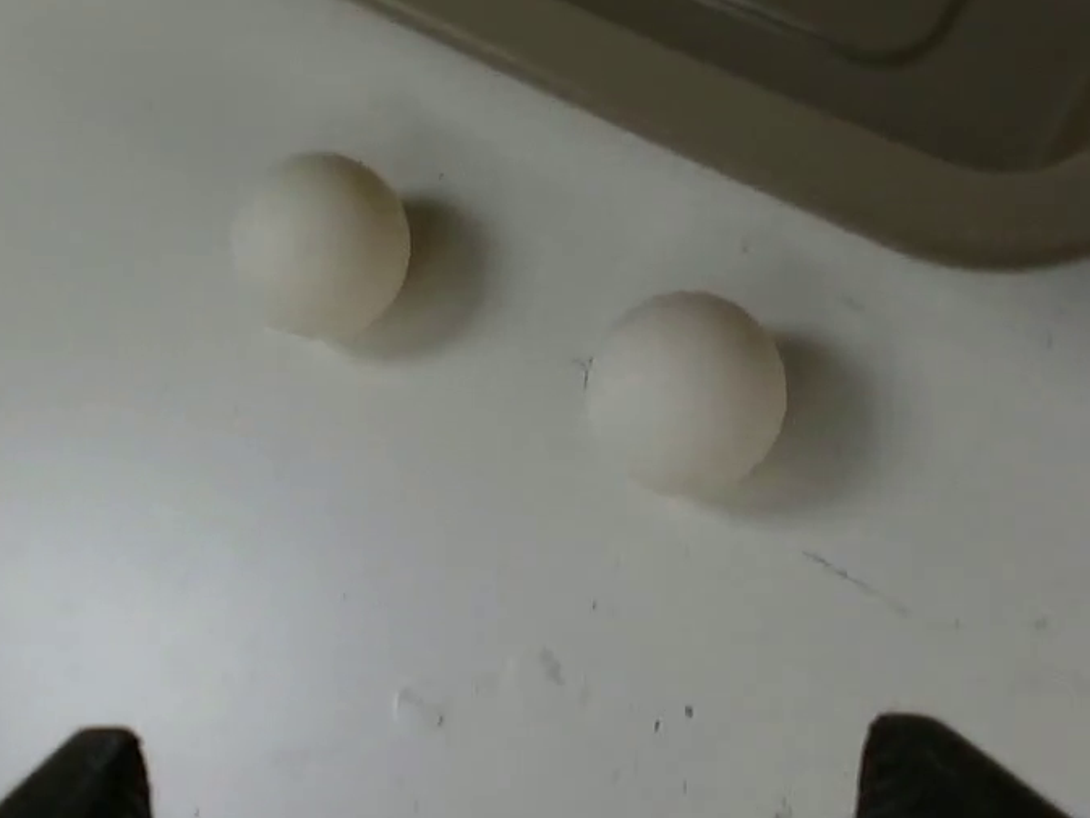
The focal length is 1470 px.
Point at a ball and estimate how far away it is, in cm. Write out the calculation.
Location: (323, 235)
Opposite edges: (280, 330), (362, 166)
Size in pixels = √((362 - 280)² + (330 - 166)²) = 183 px
Actual size ≈ 4.0 cm
Depth = focal length × actual size / size in pixels = 1470 × 4.0 / 183 = 32.1 cm
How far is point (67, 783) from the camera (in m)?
0.103
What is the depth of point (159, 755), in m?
0.327
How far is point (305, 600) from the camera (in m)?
0.328
